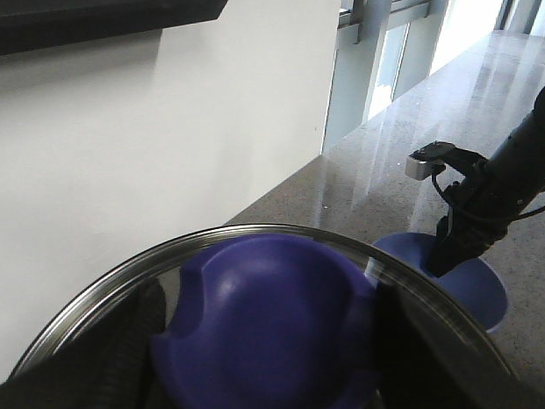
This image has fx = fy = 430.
- Between the point at x=55, y=215 and the rounded blue knob at x=266, y=329, what's closest to the camera?
- The rounded blue knob at x=266, y=329.
- camera to the point at x=272, y=204 distance pls
I need it in millimetres.
- ~673 millimetres.
- Which is at a greater distance from the camera, the point at x=131, y=354 or the point at x=324, y=284?
- The point at x=324, y=284.
